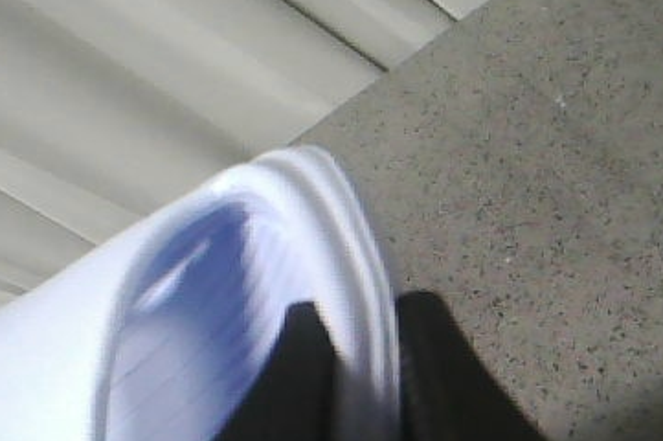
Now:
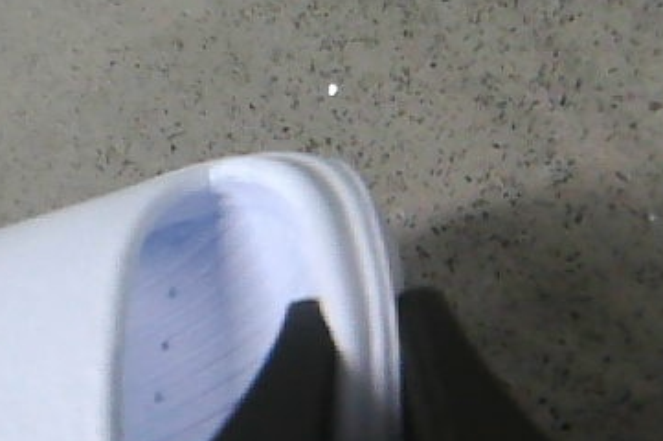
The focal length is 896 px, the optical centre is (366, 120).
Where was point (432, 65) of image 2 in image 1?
[577, 236]
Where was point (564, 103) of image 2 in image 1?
out of view
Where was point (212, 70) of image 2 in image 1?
[418, 255]
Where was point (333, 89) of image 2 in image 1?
[508, 259]
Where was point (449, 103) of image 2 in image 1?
[591, 262]
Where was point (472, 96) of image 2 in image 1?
[607, 255]
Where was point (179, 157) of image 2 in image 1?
hidden
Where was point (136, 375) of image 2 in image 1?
hidden
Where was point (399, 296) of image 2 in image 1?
on the gripper
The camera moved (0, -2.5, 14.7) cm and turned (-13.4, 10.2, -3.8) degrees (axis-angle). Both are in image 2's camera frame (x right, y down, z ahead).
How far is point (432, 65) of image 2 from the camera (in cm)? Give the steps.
Same point in image 1: (577, 236)
Lens distortion: small
With the camera's turn undone = (577, 236) rotated by (13.4, -10.2, 3.8) degrees = (412, 33)
Shift in y = 33 - 65 = -32 px
Pixels from centre = 33 - 120 = -87 px
Depth = (focal length × move down - pixels from centre × move ahead) / shift = (896 × (-2.5) - (-87) × 14.7) / (-32) = (-2240 - (-1278.9)) / (-32) = -961.1 / (-32) = 30.0 cm
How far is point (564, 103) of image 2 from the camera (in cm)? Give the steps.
Same point in image 1: out of view, so can't triangulate
Estimated depth ≈ 26.4 cm
